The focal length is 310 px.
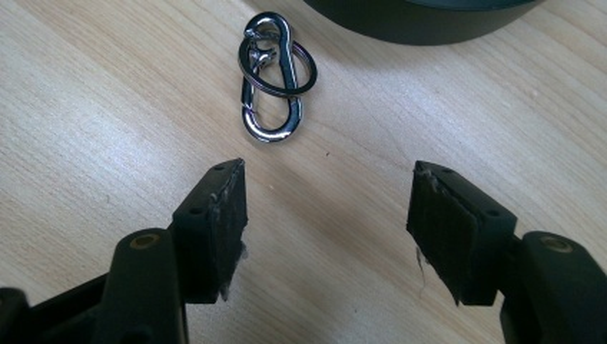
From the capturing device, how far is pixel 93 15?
120mm

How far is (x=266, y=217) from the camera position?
4.98 inches

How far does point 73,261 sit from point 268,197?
8.0cm

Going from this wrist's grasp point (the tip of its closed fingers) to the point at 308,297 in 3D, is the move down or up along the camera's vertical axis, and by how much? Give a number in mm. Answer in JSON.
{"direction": "down", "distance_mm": 45}

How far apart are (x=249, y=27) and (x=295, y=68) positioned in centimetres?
2.3

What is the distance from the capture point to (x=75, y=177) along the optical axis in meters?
0.121

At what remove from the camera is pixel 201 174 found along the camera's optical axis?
0.408ft

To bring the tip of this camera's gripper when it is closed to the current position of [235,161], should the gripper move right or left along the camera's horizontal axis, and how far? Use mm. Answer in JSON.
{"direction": "left", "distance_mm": 30}

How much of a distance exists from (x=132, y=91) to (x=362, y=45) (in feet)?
0.307

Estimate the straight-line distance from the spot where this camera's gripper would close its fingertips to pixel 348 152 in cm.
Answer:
2.3

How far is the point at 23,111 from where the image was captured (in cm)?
11.9

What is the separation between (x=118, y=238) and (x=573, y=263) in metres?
0.140

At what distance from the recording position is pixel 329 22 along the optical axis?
0.125m

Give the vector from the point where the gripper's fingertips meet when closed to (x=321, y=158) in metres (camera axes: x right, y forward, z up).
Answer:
(-0.001, 0.015, 0.012)

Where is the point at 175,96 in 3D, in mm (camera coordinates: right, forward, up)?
(-51, 123, 30)

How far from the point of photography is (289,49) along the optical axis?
0.391 feet

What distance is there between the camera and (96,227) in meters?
0.121

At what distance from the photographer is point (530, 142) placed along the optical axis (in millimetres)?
131

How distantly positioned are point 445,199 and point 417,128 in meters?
0.059

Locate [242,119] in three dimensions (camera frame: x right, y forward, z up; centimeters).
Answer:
(-2.4, 12.5, 2.1)

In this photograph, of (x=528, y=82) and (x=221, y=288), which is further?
(x=528, y=82)

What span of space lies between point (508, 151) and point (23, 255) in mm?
200

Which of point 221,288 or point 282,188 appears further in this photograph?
point 282,188

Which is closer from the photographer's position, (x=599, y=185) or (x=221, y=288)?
(x=221, y=288)

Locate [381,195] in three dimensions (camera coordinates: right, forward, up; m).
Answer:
(0.033, 0.129, -0.010)
